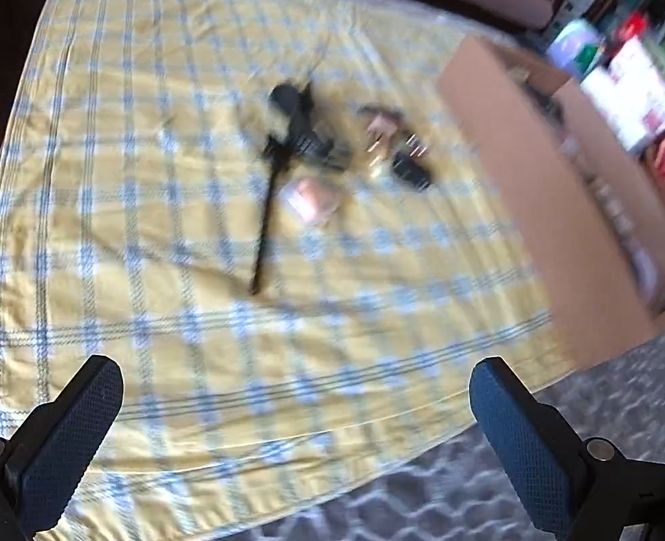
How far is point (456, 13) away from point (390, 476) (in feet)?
4.388

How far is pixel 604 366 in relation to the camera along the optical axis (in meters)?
0.353

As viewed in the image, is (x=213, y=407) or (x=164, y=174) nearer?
(x=213, y=407)

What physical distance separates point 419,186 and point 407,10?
1.300 feet

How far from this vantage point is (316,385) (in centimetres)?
23.5

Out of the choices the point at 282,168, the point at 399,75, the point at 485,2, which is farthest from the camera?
the point at 485,2

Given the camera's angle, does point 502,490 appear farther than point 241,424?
Yes

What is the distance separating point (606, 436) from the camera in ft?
1.025

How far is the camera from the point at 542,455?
7.2 cm

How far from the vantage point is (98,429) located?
8.6 centimetres

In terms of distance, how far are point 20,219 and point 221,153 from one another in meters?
0.147

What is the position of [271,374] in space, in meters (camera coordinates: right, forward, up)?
(-0.033, 0.227, -0.059)

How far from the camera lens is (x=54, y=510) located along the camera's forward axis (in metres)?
0.061

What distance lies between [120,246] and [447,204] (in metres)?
0.263

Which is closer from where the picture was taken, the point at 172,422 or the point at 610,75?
the point at 172,422

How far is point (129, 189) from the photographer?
24.1 centimetres

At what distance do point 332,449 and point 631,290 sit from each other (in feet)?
0.849

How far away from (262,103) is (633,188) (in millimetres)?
469

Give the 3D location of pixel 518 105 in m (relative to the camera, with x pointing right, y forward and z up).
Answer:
(0.182, 0.348, 0.154)

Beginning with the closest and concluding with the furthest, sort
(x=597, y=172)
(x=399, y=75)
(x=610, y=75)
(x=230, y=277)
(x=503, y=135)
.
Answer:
(x=230, y=277)
(x=503, y=135)
(x=399, y=75)
(x=597, y=172)
(x=610, y=75)

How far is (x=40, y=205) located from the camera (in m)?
0.209

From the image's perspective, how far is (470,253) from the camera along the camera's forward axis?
1.096 ft

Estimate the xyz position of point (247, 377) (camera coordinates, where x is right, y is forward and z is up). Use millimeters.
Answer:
(-46, 221, -60)
